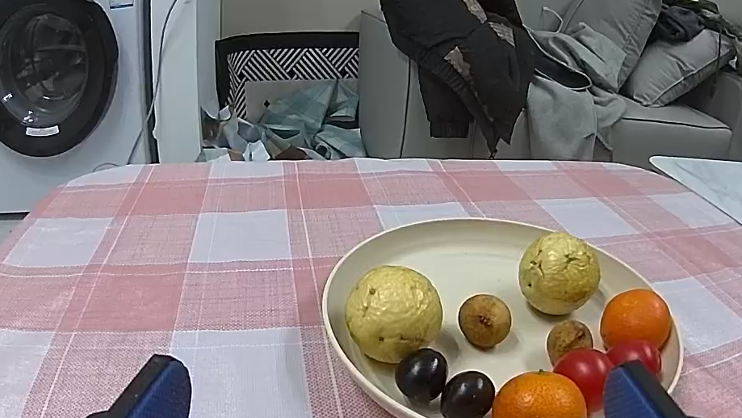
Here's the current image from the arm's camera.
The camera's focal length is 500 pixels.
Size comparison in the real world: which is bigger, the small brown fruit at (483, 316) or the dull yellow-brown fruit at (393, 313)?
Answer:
The dull yellow-brown fruit.
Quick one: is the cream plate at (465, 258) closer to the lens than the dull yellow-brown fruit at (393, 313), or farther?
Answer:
Farther.
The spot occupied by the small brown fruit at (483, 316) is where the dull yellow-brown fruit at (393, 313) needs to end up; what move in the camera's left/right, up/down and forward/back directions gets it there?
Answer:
4.6 cm to the right, 0.8 cm down, 2.8 cm forward.
